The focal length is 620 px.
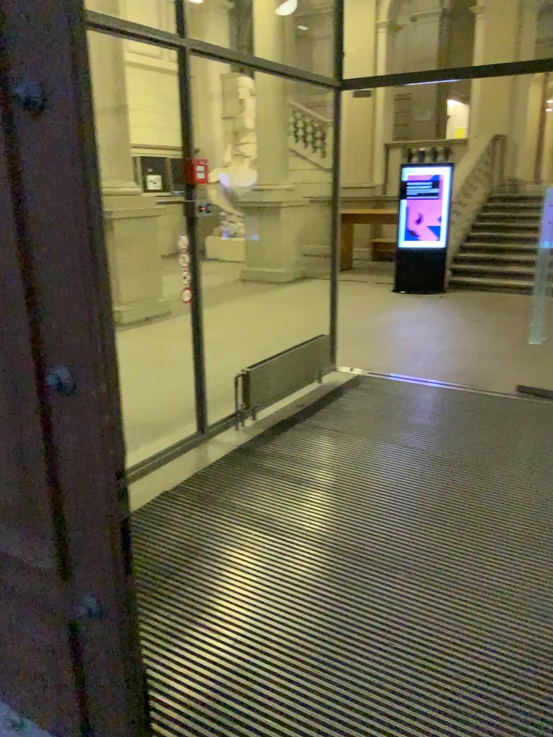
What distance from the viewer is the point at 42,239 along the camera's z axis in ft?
3.84

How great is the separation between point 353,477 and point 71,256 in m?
2.65

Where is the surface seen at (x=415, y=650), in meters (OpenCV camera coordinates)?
(0.49, 0.99, 2.21)

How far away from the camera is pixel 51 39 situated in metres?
1.02

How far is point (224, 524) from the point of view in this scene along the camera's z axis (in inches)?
120

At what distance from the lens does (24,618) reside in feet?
5.15

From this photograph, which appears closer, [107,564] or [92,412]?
[92,412]

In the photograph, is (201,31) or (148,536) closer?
(148,536)

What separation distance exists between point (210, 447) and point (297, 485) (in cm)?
73

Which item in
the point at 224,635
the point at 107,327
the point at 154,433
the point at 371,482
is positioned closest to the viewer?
the point at 107,327

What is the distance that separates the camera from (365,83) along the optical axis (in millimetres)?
4757

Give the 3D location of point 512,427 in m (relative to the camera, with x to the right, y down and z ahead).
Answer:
(1.57, 0.39, 4.15)

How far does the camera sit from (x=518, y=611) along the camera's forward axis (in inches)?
94.3

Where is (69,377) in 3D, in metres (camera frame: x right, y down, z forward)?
(-0.41, 0.02, 1.23)

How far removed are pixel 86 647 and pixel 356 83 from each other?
14.7ft

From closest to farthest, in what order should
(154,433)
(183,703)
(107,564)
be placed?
(107,564) < (183,703) < (154,433)

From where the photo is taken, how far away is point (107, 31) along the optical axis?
9.85 ft

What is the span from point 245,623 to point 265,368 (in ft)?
7.74

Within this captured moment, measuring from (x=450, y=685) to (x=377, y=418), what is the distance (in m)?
2.39

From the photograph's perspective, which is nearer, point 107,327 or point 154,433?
point 107,327

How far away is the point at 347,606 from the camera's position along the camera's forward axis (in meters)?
2.44

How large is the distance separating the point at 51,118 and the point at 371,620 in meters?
2.03

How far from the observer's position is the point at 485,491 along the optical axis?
330cm
